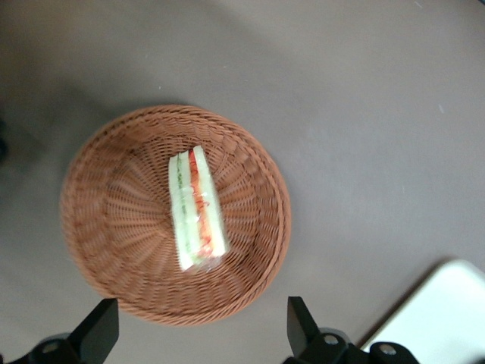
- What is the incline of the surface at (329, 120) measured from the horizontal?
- About 0°.
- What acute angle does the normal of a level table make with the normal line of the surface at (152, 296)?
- About 56°.
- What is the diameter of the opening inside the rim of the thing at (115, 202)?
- About 27.6 centimeters.
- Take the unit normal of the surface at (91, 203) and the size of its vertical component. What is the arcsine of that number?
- About 33°.
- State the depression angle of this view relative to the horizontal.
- About 79°.
